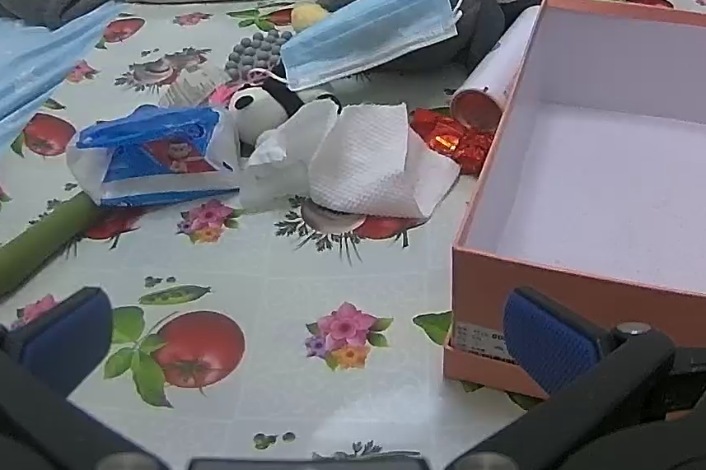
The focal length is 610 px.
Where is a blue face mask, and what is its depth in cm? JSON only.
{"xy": [411, 15], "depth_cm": 55.5}
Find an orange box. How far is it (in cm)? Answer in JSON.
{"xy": [703, 178], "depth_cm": 46.4}
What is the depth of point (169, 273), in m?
0.484
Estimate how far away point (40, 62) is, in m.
0.817
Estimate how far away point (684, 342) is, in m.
0.261
